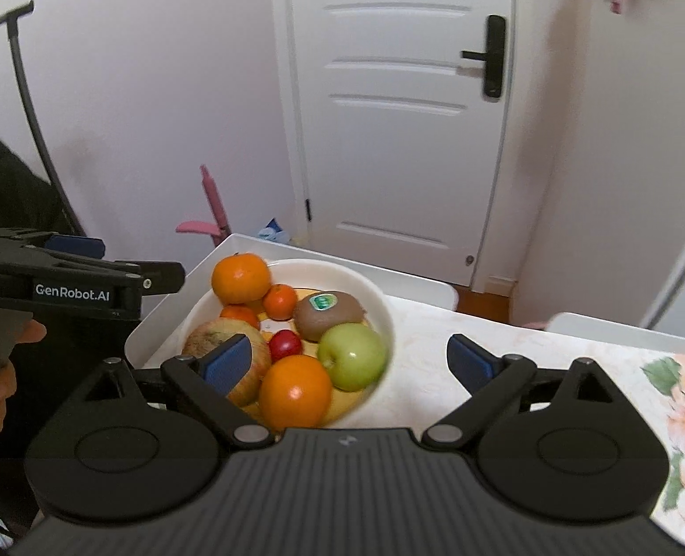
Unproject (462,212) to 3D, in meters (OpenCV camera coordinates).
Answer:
(0.455, -0.246, 1.180)

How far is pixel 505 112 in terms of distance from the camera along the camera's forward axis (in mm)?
871

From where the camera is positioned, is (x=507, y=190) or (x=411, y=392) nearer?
(x=411, y=392)

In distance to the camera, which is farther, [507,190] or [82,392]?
[507,190]

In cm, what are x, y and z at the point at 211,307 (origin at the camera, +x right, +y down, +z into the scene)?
(-13.3, 3.1, 31.7)

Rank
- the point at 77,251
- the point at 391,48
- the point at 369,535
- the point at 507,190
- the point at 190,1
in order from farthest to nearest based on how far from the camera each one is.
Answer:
the point at 507,190
the point at 391,48
the point at 190,1
the point at 77,251
the point at 369,535

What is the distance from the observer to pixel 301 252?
1.185ft

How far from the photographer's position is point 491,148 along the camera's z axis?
0.971 metres

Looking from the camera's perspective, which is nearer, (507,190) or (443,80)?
(443,80)

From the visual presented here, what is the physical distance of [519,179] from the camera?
1000 mm

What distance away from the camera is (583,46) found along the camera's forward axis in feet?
1.734

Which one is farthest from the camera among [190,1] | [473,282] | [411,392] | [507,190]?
[473,282]

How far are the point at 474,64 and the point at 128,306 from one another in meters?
1.091

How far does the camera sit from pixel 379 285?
1.133ft

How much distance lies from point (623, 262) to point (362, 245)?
3.799 feet

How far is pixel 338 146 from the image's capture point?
3.956ft

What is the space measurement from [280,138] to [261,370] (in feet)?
3.849

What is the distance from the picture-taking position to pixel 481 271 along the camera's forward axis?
1316 millimetres

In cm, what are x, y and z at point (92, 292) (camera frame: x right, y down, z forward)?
(-10.3, 0.8, 10.7)

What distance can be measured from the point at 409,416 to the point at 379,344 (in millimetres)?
68

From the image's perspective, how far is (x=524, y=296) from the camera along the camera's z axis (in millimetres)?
1081

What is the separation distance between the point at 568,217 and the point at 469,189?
1.452ft

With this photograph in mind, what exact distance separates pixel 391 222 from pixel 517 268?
1.876ft
